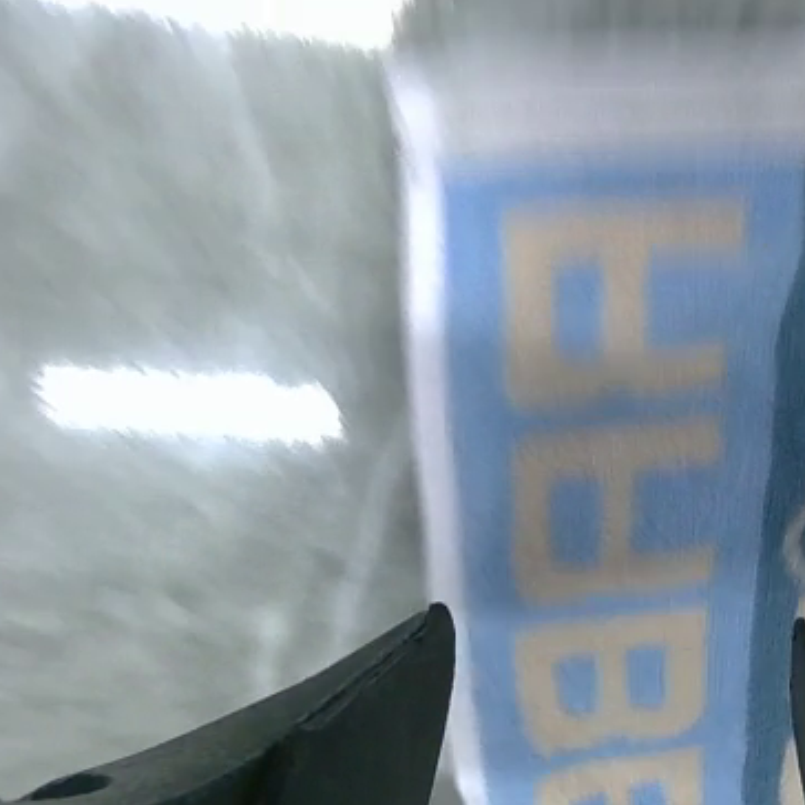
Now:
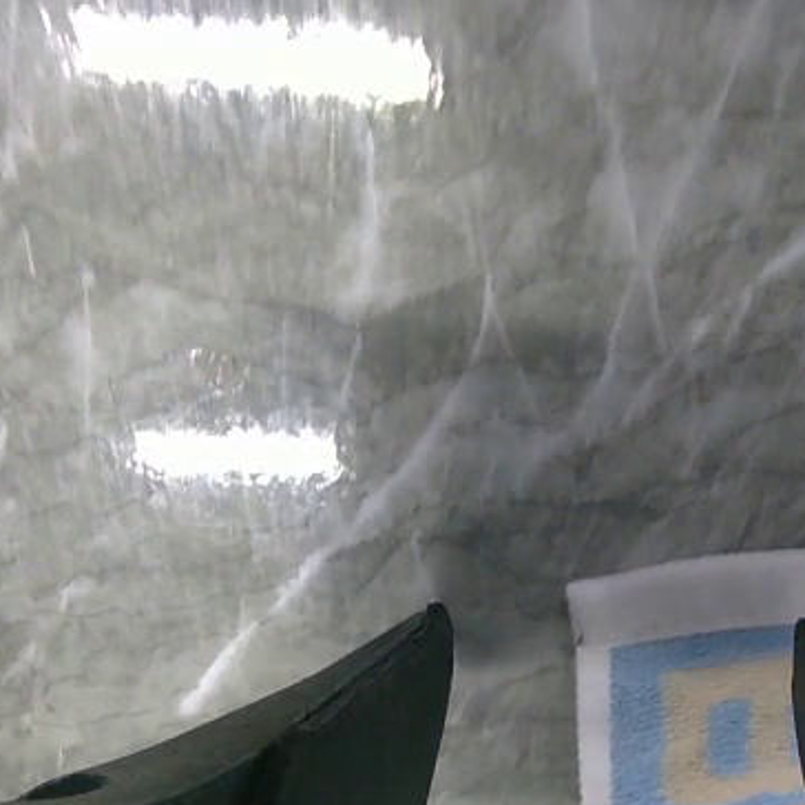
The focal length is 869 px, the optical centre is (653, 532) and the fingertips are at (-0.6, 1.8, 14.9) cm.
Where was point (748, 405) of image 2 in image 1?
out of view
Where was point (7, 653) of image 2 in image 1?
out of view
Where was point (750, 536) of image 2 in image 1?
[600, 19]
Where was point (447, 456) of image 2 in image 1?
out of view
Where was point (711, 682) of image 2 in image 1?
[558, 235]
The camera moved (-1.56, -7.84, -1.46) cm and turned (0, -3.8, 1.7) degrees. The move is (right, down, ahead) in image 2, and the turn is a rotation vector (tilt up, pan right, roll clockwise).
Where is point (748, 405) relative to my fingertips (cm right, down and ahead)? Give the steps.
Match in image 1: out of view, so can't triangulate
Depth by eye ≈ 14.3 cm
Right of the camera = (x - centre x) * depth / focal length = (748 - 653) * 14.3 / 869 = 1.6 cm
Down from the camera = (y - centre y) * depth / focal length = (405 - 532) * 14.3 / 869 = -2.1 cm
From the fingertips = (right, down, depth) - fingertips = (1.6, -2.1, 14.3) - (-0.6, 1.8, 14.9) = (2.2, -3.9, -0.6) cm
Between the fingers? no
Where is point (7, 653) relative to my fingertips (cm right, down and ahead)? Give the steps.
Match in image 1: out of view, so can't triangulate
Depth by eye ≈ 14.7 cm
Right of the camera ≈ -11.1 cm
Down from the camera ≈ 2.1 cm
From the fingertips = (right, down, depth) - fingertips = (-11.1, 2.1, 14.7) - (-0.6, 1.8, 14.9) = (-10.5, 0.3, -0.2) cm
Between the fingers? no
